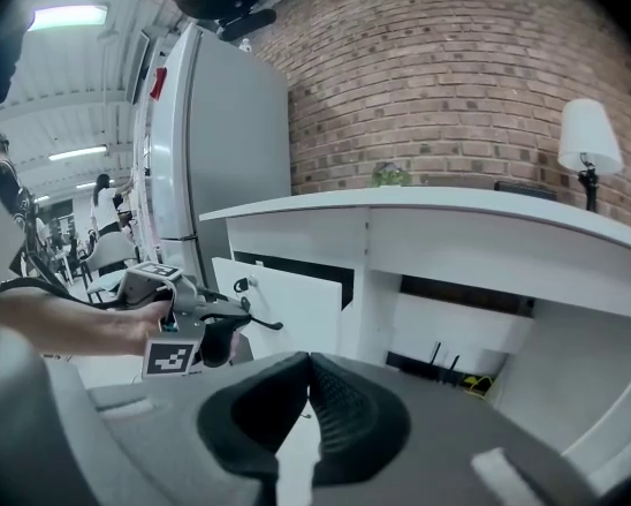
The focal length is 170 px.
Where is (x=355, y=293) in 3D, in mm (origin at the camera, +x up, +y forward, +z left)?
(-53, 221, -53)

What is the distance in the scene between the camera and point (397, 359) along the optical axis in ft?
2.25

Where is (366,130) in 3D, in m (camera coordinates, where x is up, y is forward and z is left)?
(0.514, 0.644, -0.215)

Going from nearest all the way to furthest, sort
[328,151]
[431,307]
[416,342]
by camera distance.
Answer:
[431,307], [416,342], [328,151]

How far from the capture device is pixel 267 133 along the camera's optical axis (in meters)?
0.68

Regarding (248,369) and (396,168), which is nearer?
(248,369)

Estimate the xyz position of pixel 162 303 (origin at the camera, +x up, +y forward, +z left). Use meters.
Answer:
(-0.060, 0.169, 0.193)

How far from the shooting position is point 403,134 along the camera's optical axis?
57.0 cm

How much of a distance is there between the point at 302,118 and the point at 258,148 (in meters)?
0.34

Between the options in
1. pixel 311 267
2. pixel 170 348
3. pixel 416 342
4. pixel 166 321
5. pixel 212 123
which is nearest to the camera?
pixel 170 348

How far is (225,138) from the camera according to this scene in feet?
1.71

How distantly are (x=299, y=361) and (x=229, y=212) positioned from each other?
0.802 ft

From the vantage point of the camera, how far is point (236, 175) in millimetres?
586

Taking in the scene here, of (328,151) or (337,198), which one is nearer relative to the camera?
(337,198)

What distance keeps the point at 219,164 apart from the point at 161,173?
0.22m

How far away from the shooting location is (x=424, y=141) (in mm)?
536

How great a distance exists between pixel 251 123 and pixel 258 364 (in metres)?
0.82

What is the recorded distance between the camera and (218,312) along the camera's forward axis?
0.674ft

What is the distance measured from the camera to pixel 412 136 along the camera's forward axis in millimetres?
554

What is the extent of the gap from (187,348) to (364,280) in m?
0.22

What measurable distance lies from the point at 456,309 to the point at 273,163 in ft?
3.09

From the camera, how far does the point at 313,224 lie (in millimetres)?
239

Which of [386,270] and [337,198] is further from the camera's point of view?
[386,270]
